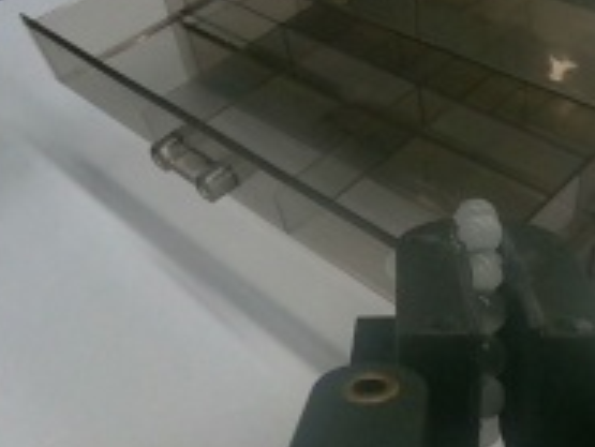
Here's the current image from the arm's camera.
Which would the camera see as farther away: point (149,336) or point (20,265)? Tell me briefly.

The more distant is point (20,265).

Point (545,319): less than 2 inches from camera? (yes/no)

no

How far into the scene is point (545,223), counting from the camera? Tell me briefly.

Depth: 7.0 inches.

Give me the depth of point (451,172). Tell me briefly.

The camera is 10.0 inches from point (451,172).

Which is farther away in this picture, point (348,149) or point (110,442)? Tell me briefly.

The more distant is point (348,149).

